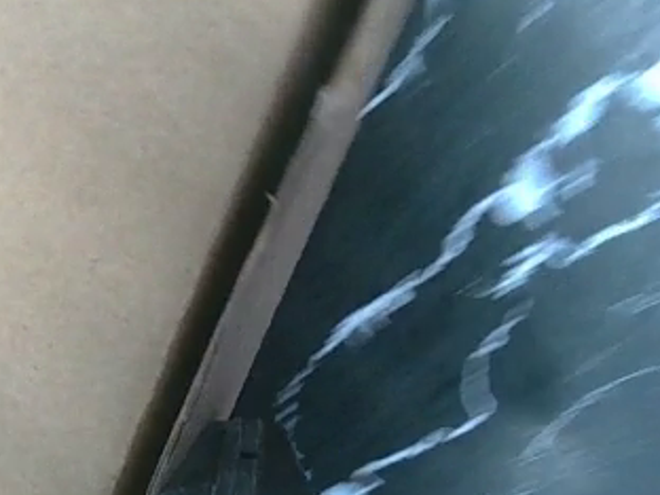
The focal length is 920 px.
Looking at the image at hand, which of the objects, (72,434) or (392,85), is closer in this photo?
(392,85)

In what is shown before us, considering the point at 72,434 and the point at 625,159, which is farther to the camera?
the point at 72,434

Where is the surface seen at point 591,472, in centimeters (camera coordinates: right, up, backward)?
(4.8, -4.2, -17.0)

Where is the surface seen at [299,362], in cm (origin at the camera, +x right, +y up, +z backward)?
(-0.6, -2.2, -17.4)

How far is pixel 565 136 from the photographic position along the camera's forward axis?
0.158 metres

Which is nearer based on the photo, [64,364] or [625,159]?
[625,159]

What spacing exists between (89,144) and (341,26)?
50 millimetres

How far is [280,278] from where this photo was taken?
17.1 centimetres

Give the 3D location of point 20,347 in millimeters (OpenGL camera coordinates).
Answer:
(-62, -20, -180)

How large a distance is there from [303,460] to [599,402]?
0.057 m

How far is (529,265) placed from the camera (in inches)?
6.42

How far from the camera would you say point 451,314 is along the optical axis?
0.167 metres

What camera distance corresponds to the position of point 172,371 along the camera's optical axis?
177 mm

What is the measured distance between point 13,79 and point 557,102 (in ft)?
0.317

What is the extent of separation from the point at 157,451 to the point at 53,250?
45 millimetres

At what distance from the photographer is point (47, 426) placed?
0.602 ft

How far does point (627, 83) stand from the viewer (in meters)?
0.154

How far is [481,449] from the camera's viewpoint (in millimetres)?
172

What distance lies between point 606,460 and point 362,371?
4.8cm

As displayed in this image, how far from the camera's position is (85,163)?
0.170 m

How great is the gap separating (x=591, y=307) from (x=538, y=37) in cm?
4.7
